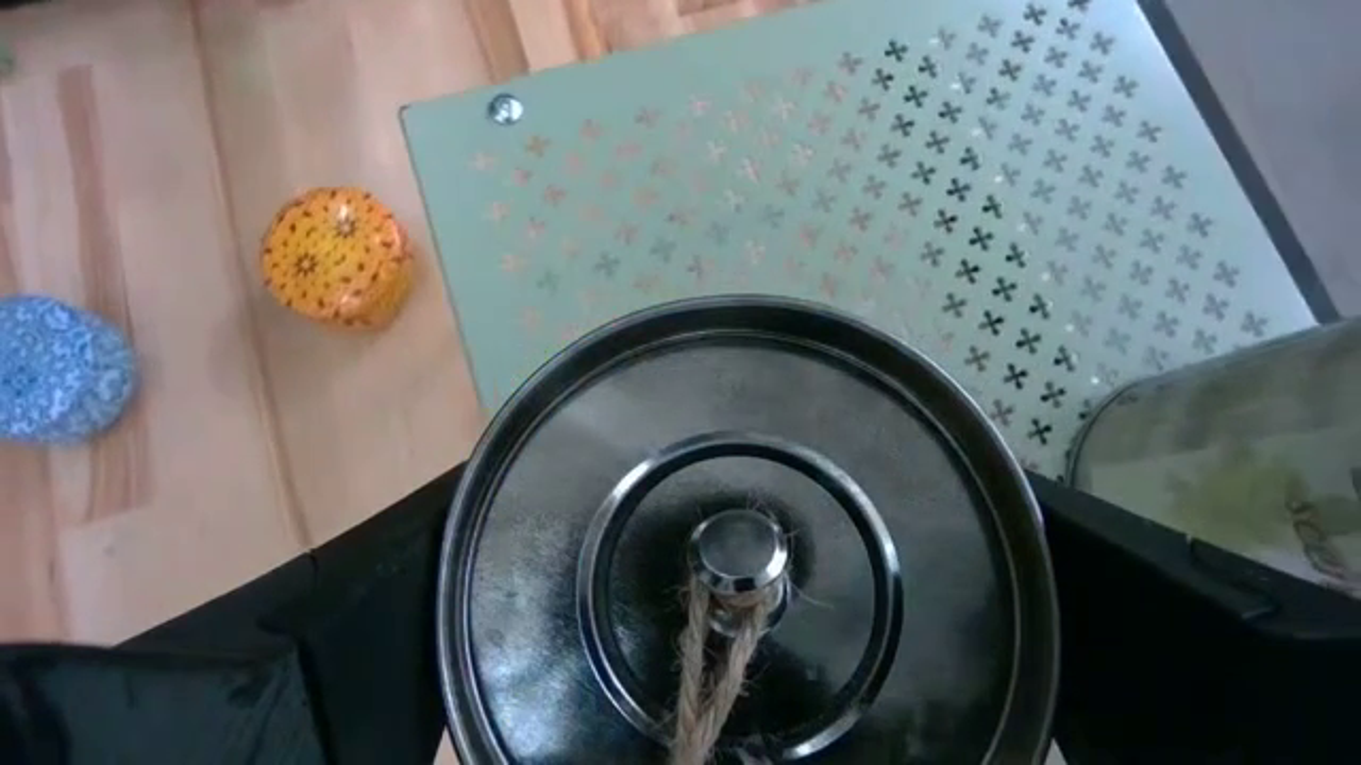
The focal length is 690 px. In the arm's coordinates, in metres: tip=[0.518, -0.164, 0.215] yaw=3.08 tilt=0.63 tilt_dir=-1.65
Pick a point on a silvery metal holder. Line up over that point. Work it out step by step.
Silvery metal holder: pixel (743, 555)
Where the gripper would land: (744, 497)
Error right in the image ≈ -0.003 m
Error up in the image ≈ -0.010 m
Image right, in the arm's axes = (cos(yaw), sin(yaw)) = (cos(3.08), sin(3.08)) = (-0.998, 0.062)
Image up, in the arm's axes = (-sin(yaw), cos(yaw)) = (-0.062, -0.998)
Move = error right · image right + error up · image up = -0.003 · (-0.998, 0.062) + (-0.010) · (-0.062, -0.998) = (0.004, 0.010) m
New position = tip + move = (0.518, -0.164) + (0.004, 0.010) = (0.522, -0.154) m
Distance to move = √(0.004² + 0.010²) = 0.011 m
Already lined up (within 0.02 m)? 0.011 < 0.02, so yes
